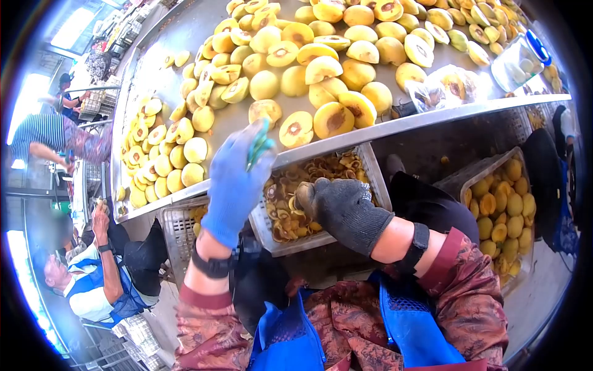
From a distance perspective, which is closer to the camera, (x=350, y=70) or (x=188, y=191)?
(x=350, y=70)

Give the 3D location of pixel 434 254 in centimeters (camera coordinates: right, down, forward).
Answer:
(16.6, 8.6, 17.2)

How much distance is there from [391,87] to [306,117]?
0.188 metres

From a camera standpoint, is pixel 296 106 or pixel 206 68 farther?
pixel 206 68

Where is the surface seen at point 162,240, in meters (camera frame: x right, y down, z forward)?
(-0.545, 0.235, 0.614)

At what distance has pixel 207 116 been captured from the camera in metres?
0.389

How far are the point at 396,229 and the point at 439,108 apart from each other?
0.223 meters

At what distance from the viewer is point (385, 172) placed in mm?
634

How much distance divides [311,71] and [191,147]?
313 mm

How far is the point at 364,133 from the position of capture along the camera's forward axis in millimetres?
262

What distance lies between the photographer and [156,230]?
0.592 m

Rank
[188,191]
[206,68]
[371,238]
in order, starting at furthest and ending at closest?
[206,68] > [188,191] > [371,238]

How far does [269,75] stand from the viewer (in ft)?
1.110

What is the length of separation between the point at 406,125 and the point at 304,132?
0.161 m

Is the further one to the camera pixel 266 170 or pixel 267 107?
pixel 267 107

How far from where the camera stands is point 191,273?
0.212m

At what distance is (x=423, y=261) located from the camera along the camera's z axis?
0.178 metres

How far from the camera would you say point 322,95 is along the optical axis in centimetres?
29.8

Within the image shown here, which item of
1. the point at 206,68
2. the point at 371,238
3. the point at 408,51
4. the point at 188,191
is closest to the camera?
the point at 371,238

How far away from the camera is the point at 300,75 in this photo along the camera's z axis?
1.059ft

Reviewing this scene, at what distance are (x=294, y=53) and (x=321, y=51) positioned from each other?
7.1cm

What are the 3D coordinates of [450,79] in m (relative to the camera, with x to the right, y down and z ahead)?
(0.284, -0.189, 0.221)

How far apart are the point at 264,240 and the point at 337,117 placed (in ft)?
1.237
